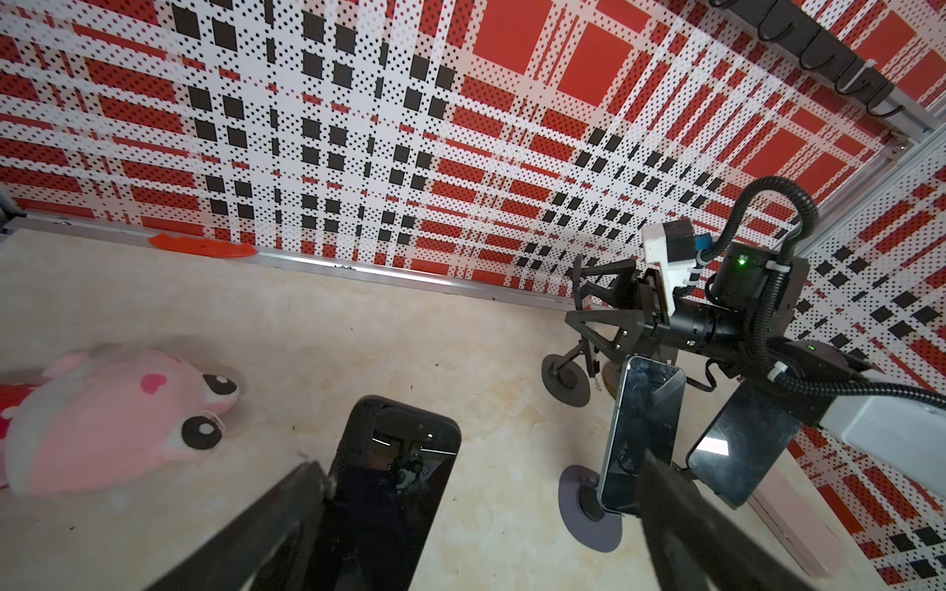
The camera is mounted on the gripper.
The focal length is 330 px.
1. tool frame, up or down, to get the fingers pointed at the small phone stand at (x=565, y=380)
Down
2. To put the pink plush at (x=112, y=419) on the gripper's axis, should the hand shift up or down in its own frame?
Down
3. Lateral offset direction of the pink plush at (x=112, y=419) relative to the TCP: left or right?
Left
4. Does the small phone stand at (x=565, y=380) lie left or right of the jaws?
Right
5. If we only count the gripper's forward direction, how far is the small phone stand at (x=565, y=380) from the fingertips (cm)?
33 cm
